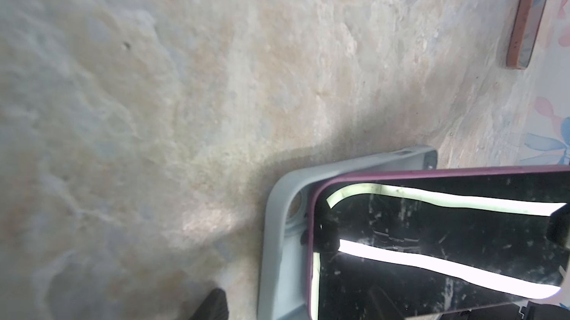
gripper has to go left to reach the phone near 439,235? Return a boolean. False
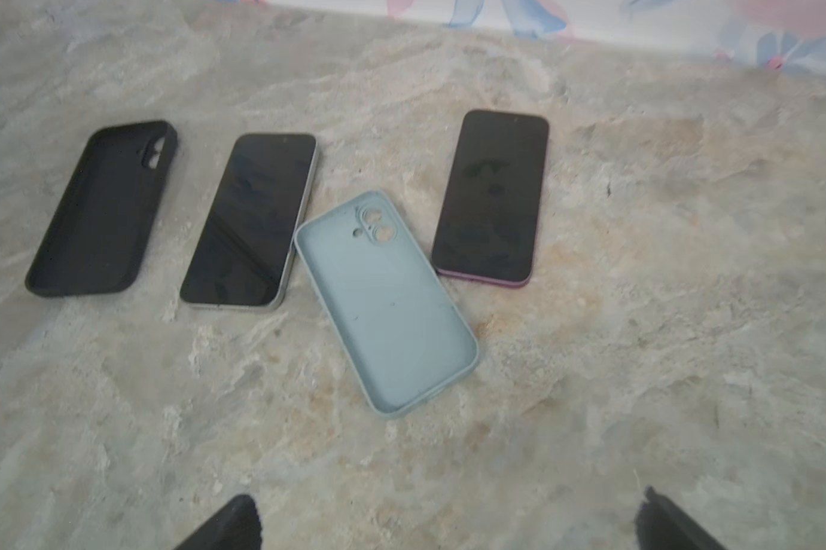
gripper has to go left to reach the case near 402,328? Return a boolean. True
